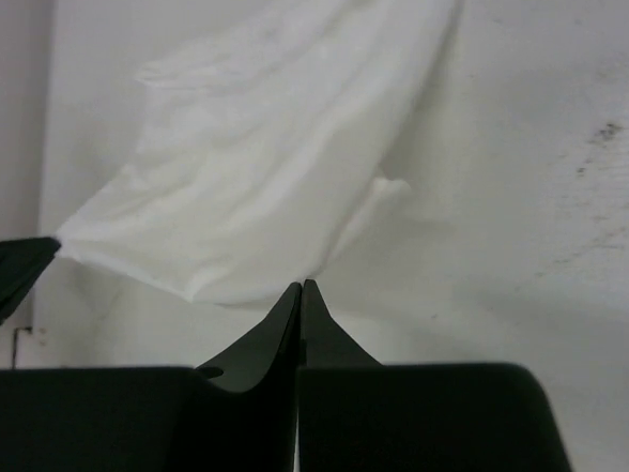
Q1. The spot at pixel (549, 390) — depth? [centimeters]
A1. ~19.2 centimeters

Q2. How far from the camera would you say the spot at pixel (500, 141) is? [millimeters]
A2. ~210 millimeters

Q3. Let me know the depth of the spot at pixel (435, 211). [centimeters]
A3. ~23.1 centimeters

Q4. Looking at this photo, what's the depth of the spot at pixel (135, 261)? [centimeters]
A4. ~37.8 centimeters

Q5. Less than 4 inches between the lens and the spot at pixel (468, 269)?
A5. no

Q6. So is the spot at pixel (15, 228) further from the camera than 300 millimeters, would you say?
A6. yes

